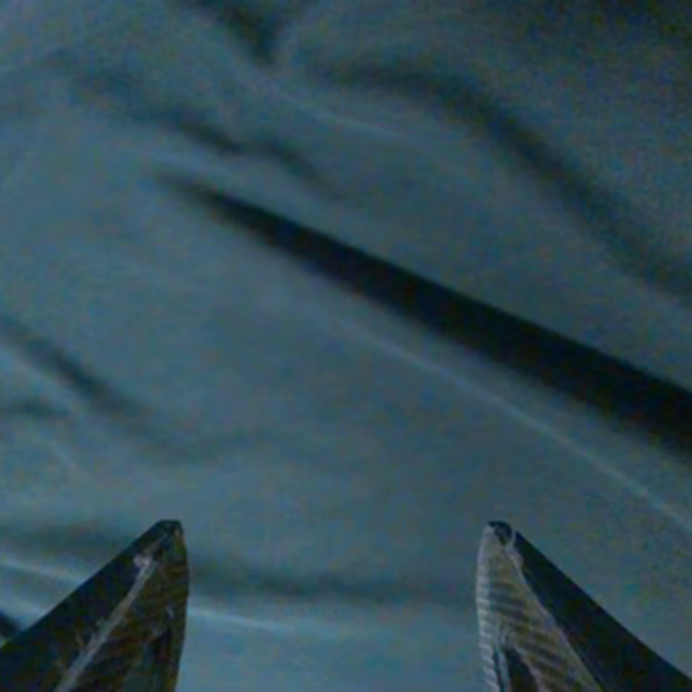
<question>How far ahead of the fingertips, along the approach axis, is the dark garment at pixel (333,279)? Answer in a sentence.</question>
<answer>The axial distance from the jaws to the dark garment at pixel (333,279) is 5.8 in.</answer>
